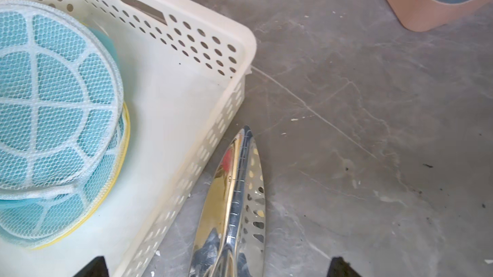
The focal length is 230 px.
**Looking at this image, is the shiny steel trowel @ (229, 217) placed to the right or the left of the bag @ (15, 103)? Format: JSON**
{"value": "right"}

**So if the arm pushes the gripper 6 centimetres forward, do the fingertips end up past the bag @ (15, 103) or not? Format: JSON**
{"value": false}

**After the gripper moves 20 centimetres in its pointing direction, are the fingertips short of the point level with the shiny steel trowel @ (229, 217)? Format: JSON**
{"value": false}

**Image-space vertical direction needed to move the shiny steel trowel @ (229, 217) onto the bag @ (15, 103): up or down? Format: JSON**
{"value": "up"}

